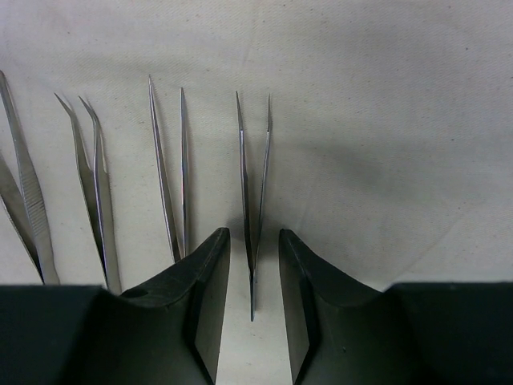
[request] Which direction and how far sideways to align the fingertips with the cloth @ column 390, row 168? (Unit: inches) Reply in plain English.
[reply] It comes to 2.3 inches right.
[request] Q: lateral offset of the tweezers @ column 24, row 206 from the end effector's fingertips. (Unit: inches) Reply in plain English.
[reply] For the tweezers @ column 24, row 206: 4.8 inches left.
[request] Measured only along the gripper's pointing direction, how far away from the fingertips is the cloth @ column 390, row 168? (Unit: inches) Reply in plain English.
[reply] Something like 0.3 inches.
